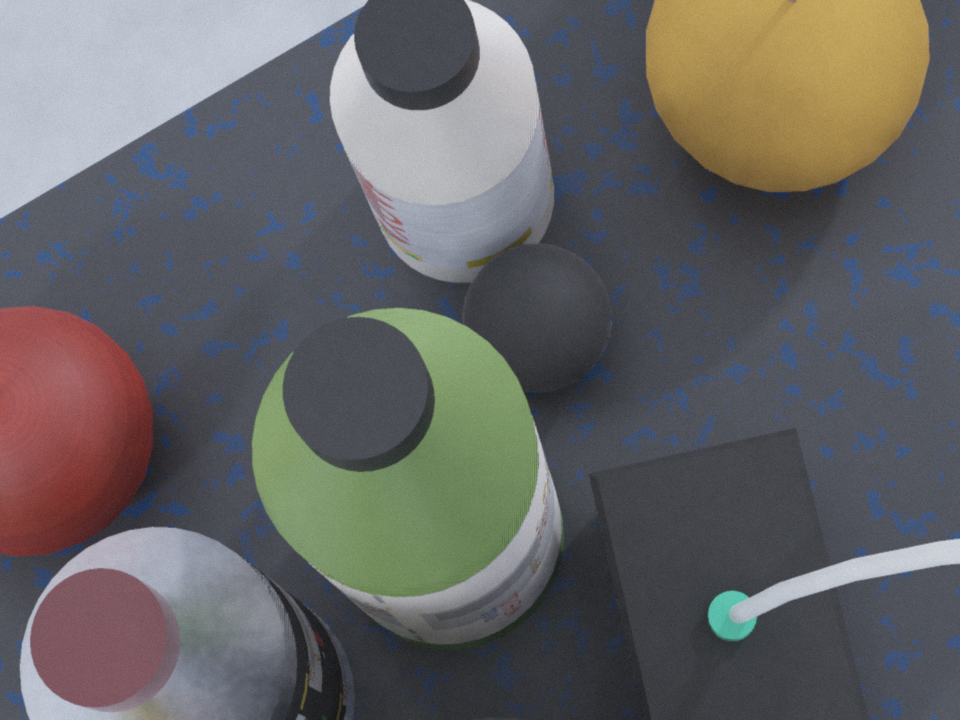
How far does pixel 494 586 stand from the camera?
1.728 ft

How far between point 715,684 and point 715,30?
0.574 ft

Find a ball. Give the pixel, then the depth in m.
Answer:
(541, 314), 0.586 m

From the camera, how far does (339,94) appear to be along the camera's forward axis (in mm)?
552

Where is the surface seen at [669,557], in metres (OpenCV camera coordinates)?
(0.049, 0.051, 0.549)

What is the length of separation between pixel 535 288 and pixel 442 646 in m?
0.10

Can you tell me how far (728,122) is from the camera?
0.58 metres

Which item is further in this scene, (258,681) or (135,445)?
(135,445)

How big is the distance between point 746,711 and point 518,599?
70mm

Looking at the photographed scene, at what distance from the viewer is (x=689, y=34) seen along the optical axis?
578 millimetres

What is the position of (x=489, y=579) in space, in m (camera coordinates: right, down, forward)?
(0.002, 0.053, 0.514)

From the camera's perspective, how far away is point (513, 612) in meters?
0.58

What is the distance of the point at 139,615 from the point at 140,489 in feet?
0.57

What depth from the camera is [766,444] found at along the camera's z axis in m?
0.55

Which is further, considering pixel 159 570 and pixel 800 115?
pixel 800 115

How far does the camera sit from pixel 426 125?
1.752 feet

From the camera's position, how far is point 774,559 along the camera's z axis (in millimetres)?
546

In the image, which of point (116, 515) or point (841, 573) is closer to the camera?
point (841, 573)
